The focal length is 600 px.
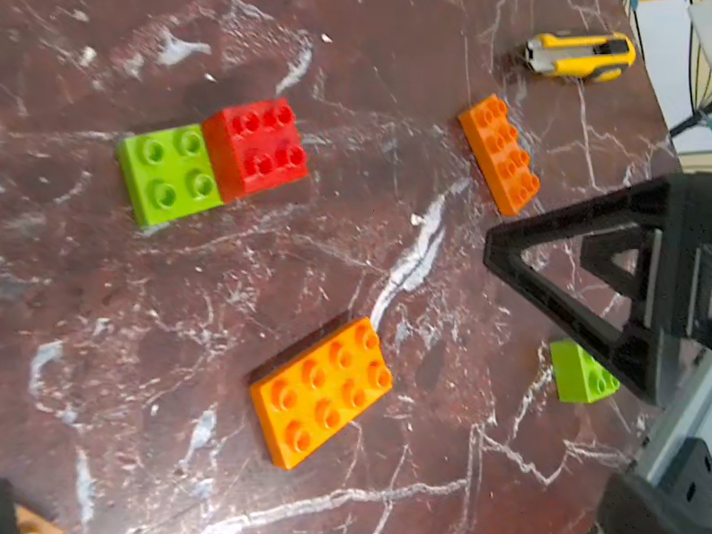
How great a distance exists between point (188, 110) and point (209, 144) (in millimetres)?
23

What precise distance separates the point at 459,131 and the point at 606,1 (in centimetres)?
26.8

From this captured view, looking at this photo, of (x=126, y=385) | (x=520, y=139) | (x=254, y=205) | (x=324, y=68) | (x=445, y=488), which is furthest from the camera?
(x=520, y=139)

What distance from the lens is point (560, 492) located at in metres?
0.381

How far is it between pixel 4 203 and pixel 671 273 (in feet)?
0.700

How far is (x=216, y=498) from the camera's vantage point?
0.237 meters

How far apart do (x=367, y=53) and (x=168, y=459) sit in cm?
20.8

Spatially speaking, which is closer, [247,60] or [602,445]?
[247,60]

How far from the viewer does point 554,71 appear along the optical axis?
0.424 m

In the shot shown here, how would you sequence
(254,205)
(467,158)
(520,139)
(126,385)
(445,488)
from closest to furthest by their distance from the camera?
(126,385) → (254,205) → (445,488) → (467,158) → (520,139)

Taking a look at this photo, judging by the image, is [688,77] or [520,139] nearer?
[520,139]

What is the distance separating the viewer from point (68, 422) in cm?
20.3

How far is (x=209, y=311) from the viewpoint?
24.1 cm

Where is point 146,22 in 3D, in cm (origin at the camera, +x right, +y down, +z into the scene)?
(-8.7, -9.5, 23.1)

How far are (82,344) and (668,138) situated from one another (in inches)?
21.12

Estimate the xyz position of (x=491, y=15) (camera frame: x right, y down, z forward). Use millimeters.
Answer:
(91, -161, 400)

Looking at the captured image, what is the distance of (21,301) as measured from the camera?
0.194 meters

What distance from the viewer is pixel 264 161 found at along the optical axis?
0.747 ft

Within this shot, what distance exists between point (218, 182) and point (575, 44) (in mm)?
320

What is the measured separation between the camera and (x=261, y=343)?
0.838 ft

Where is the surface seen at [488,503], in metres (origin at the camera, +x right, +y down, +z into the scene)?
(0.065, 0.109, 0.339)

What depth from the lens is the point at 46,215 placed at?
20.1 centimetres

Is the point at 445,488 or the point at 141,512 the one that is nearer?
the point at 141,512
